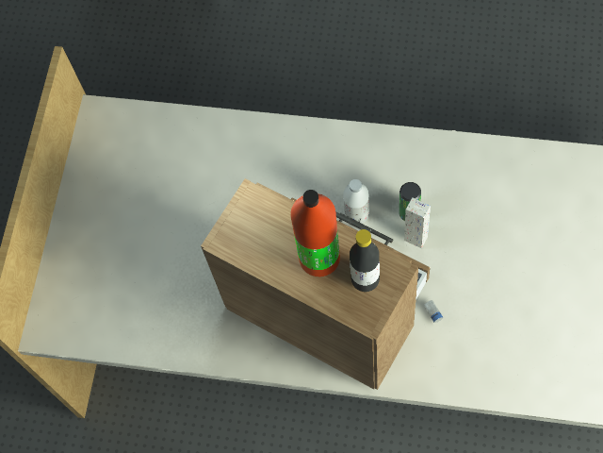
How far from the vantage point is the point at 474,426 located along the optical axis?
3282 mm

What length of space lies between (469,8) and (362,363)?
70.08 inches

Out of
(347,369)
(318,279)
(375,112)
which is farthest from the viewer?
(375,112)

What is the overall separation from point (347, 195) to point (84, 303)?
71.7 cm

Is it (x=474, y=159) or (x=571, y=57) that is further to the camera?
(x=571, y=57)

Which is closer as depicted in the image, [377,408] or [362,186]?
[362,186]

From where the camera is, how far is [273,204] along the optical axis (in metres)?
2.421

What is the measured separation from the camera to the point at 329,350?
2.562 metres

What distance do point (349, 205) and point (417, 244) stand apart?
20.7 cm

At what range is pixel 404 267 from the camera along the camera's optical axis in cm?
234.3

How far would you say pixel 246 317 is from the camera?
2.725 meters

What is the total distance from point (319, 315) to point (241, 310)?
1.287 ft

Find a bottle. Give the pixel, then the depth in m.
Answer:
(356, 201), 2.708 m

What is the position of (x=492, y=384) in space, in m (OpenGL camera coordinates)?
(0.455, -0.376, -2.640)

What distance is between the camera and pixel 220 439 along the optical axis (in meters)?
3.319

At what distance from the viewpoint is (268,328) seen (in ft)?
8.855

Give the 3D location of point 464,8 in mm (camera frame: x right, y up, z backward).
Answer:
(569, 760, -3855)

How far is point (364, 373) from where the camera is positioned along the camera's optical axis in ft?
8.427
